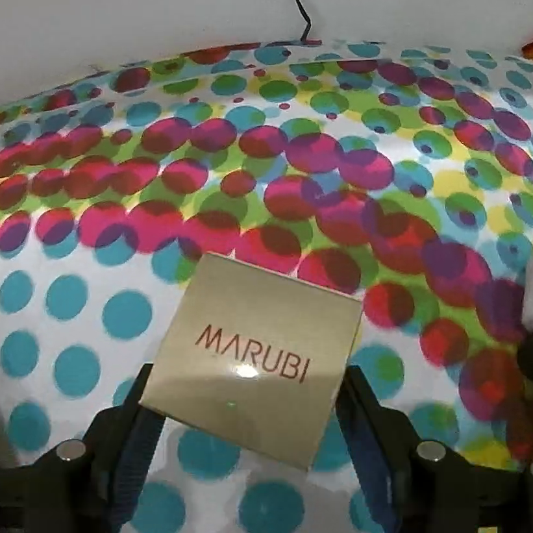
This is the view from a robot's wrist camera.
For this image, determine the depth of the gold MARUBI box. I need it in inches. Round it. Write numbers in words.
four inches
What distance separates the dotted tablecloth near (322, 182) from the camera, in inches? Round it. Write numbers in words.
eight inches
